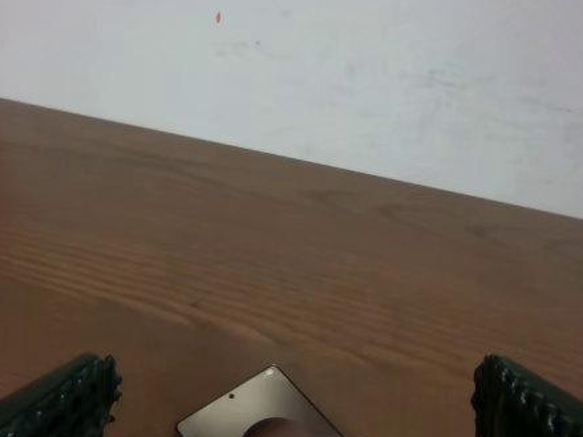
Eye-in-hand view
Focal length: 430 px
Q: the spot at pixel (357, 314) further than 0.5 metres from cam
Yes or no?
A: No.
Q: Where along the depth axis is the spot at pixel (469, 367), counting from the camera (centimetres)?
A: About 32.6 centimetres.
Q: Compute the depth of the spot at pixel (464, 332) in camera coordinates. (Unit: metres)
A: About 0.359 metres.
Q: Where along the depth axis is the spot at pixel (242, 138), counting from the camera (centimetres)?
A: About 61.3 centimetres.
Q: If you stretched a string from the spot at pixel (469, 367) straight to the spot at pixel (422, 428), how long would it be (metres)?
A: About 0.075 metres.
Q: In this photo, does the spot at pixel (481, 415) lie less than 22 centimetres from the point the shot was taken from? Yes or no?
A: Yes.
